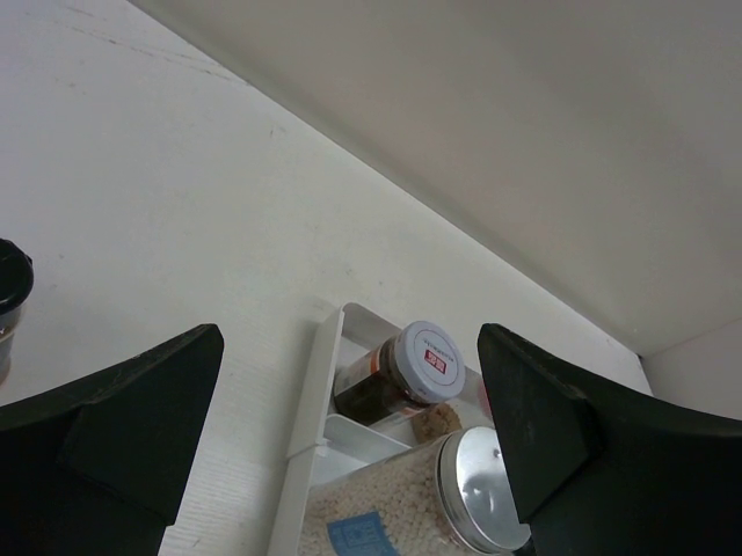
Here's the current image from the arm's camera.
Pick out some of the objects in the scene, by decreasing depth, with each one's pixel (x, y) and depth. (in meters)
brown cork: [441, 419]; 0.422 m
white plastic organizer tray: [325, 446]; 0.341 m
clear jar with silver lid: [421, 367]; 0.317 m
clear jar with silver lid: [451, 495]; 0.204 m

